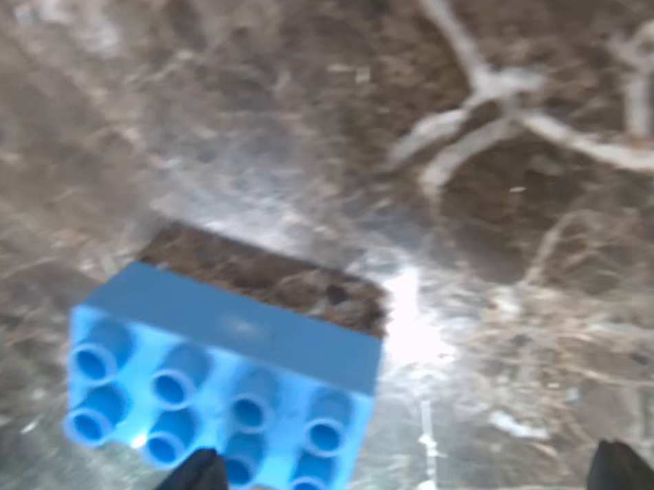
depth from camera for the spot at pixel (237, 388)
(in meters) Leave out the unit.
0.102
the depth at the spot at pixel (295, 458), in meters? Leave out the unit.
0.107
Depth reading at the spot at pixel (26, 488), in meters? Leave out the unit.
0.166
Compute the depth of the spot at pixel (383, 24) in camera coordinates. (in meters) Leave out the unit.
0.086
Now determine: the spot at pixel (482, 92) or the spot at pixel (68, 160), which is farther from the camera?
spot at pixel (68, 160)
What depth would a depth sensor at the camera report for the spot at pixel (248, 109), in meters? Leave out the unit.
0.100
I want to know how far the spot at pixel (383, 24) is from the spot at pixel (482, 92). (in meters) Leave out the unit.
0.023
